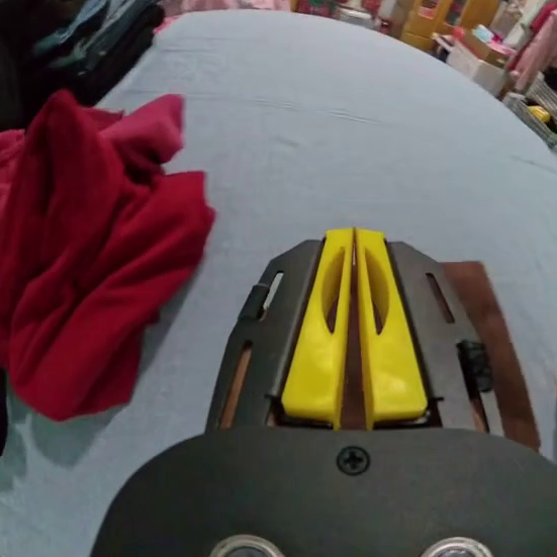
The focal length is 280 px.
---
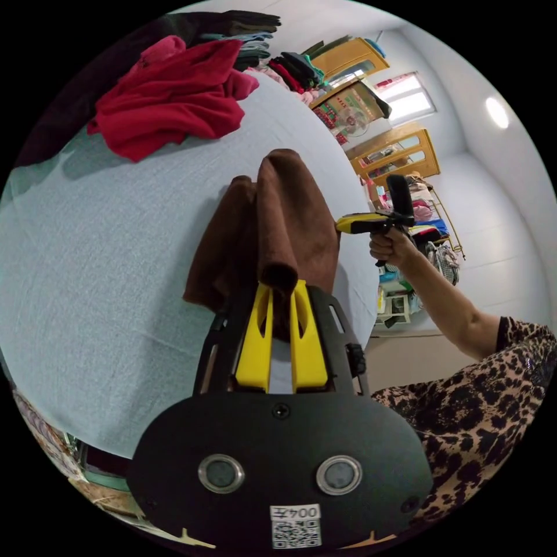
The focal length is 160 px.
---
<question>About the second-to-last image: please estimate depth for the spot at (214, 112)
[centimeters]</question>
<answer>The spot at (214, 112) appears at a camera distance of 51.9cm.</answer>
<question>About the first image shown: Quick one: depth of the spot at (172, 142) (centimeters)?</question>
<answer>The camera sees the spot at (172, 142) at a depth of 33.5cm.</answer>
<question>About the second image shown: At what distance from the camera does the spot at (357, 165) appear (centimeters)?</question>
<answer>The spot at (357, 165) has a depth from the camera of 323.0cm.</answer>
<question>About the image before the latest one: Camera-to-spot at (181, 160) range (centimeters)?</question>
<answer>The depth of the spot at (181, 160) is 45.7cm.</answer>
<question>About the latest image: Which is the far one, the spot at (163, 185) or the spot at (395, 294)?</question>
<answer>Between the spot at (163, 185) and the spot at (395, 294), the more distant from the lens is the spot at (395, 294).</answer>
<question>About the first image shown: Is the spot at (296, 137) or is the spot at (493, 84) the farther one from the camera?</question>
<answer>Depth comparison of the spot at (296, 137) and the spot at (493, 84): the farther is the spot at (493, 84).</answer>
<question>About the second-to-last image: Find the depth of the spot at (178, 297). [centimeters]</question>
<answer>The distance from the camera to the spot at (178, 297) is 35.7cm.</answer>
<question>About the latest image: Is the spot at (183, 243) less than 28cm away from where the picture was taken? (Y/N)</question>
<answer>Y</answer>
